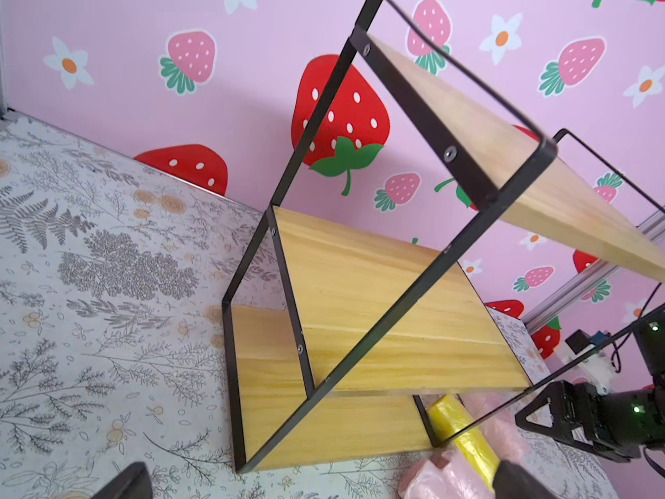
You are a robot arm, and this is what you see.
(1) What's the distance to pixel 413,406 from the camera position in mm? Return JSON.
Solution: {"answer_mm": 505}
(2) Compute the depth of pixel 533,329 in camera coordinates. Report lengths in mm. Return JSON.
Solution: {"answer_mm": 920}
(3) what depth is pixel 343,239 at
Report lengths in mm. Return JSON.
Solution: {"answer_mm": 390}
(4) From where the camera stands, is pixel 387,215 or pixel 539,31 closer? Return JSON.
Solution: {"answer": "pixel 539,31"}
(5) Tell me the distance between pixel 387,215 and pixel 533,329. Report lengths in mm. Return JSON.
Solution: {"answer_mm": 529}
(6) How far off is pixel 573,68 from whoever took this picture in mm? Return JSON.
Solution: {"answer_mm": 589}
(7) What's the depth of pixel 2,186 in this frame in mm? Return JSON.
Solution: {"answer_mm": 442}
